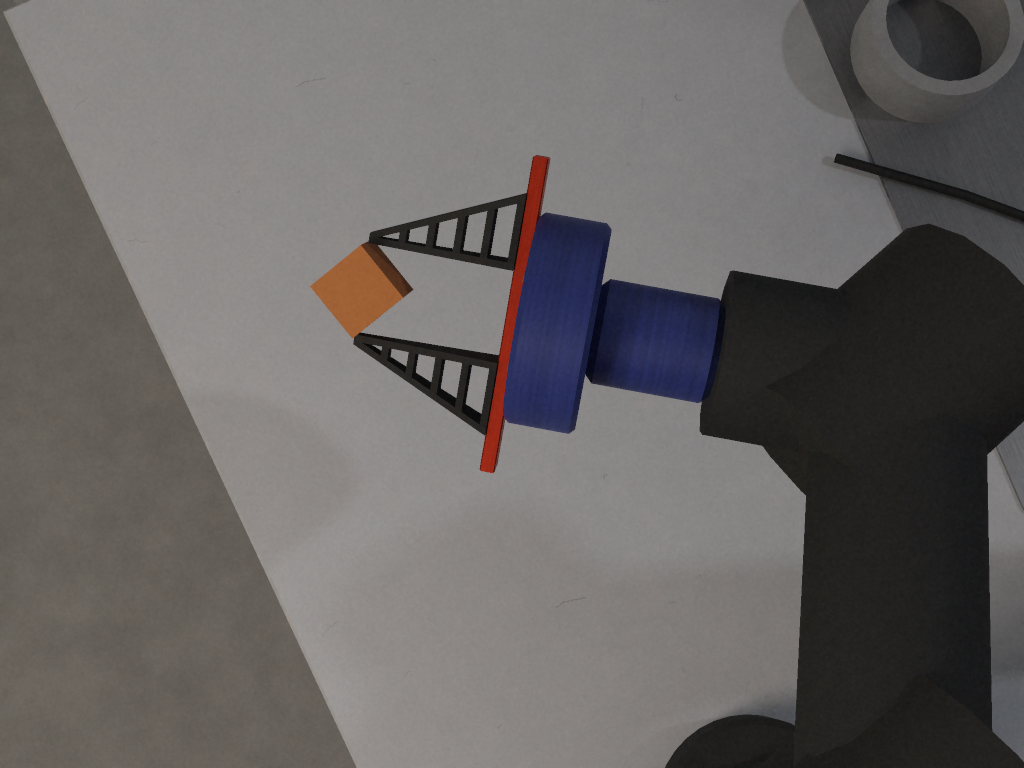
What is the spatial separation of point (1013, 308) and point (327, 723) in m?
1.130

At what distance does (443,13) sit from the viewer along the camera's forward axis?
0.901 m

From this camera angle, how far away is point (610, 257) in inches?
34.53

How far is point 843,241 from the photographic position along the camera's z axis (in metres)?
0.883

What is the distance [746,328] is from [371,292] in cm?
14.2

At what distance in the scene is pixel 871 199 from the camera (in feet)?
2.915

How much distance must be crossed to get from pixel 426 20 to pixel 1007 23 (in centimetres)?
35.9

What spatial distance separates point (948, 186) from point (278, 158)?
1.376ft

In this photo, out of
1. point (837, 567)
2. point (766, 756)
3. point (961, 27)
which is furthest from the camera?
point (961, 27)

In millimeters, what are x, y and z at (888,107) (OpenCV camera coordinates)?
(238, -174, 890)

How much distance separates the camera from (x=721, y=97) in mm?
897

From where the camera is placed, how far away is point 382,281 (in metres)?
0.539

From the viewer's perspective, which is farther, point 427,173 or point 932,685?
point 427,173

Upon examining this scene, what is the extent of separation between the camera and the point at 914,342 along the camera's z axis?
503mm

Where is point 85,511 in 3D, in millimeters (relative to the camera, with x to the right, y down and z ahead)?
(-462, 138, 1529)

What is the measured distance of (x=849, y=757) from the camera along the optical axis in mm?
445

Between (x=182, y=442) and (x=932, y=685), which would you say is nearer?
(x=932, y=685)
